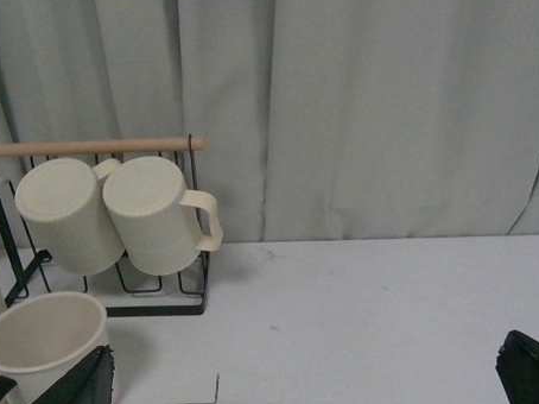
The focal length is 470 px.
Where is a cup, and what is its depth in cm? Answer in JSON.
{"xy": [151, 206], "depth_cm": 41.9}
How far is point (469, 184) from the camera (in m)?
0.582
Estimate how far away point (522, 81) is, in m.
0.500
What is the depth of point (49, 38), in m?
0.471
